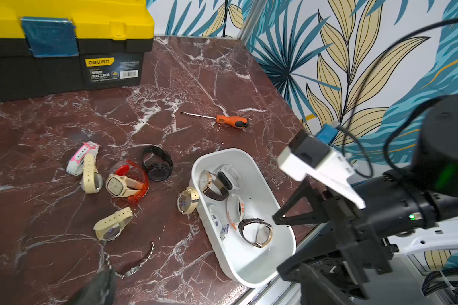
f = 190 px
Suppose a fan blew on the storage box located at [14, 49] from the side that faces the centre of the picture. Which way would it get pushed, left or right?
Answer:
left
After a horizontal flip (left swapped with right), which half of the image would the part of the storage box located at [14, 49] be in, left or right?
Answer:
right
